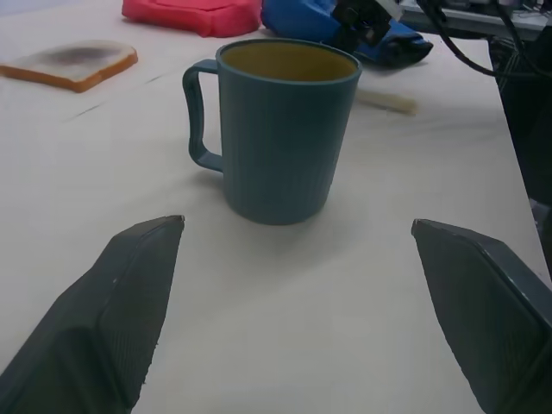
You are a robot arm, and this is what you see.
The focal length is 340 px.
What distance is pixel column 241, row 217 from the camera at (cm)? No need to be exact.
About 22 cm from the camera.

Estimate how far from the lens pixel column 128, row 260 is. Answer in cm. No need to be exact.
7 cm from the camera.

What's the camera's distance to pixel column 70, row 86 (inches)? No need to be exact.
14 in or so.

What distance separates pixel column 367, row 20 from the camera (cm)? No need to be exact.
Maybe 36 cm.

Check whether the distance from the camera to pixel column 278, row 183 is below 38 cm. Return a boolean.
true

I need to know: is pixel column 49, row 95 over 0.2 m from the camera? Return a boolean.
true

